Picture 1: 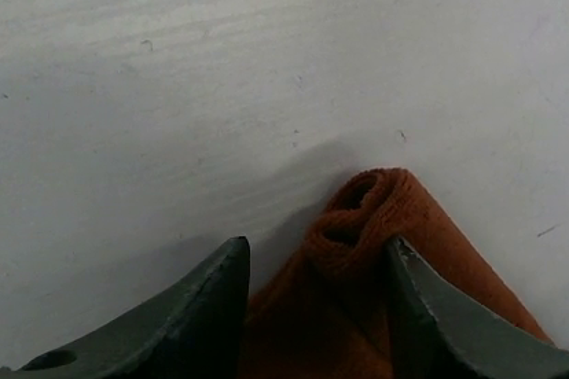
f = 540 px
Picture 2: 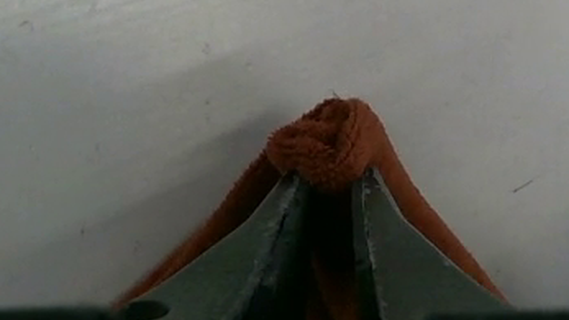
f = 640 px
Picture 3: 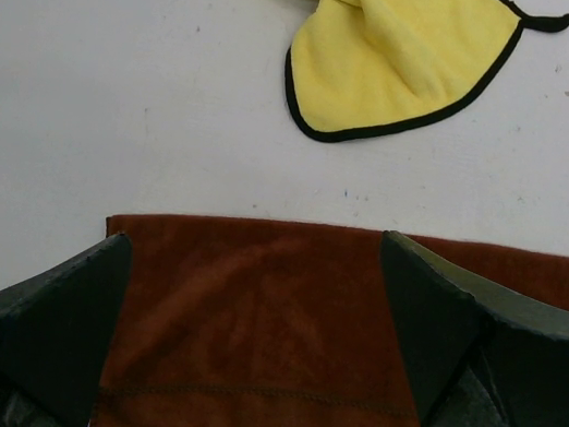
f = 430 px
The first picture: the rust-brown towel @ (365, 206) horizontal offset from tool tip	14 mm to the right
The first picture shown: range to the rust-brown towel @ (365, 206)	165 mm
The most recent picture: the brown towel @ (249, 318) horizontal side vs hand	left
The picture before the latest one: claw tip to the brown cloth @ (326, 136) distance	11 mm
